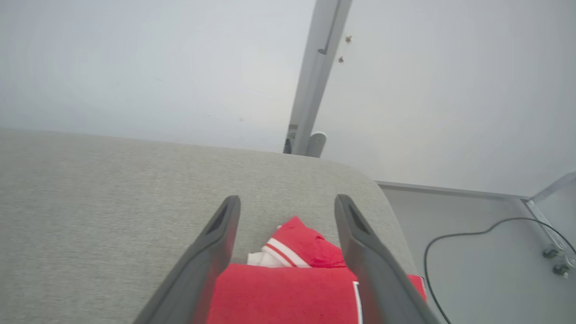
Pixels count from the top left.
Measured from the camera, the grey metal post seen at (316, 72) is twenty inches away.
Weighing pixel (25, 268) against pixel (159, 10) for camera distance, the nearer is pixel (25, 268).
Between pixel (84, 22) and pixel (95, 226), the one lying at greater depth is pixel (84, 22).
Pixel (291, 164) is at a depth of sixteen inches.
